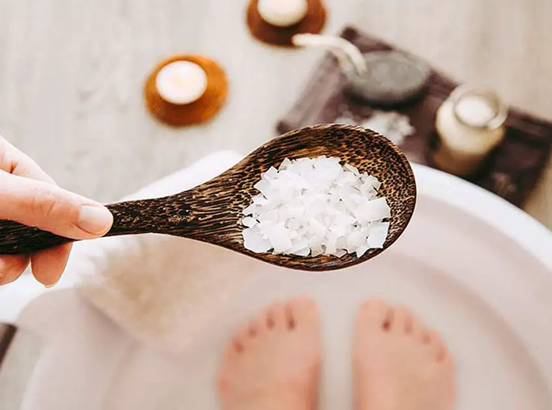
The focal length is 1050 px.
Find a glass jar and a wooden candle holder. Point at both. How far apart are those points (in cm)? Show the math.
Glass jar: pixel (468, 129), depth: about 87.0 cm
Wooden candle holder: pixel (193, 107), depth: about 96.9 cm
Offset in the image plane: about 23.6 cm
Depth offset = 96.9 - 87.0 = 9.9 cm
Straight-line distance = sqrt(offset in the image plane^2 + depth offset^2) = sqrt(23.6^2 + 9.9^2) = 25.6 cm
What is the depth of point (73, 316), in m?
0.825
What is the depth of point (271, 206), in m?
0.692
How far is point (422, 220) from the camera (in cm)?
85.2
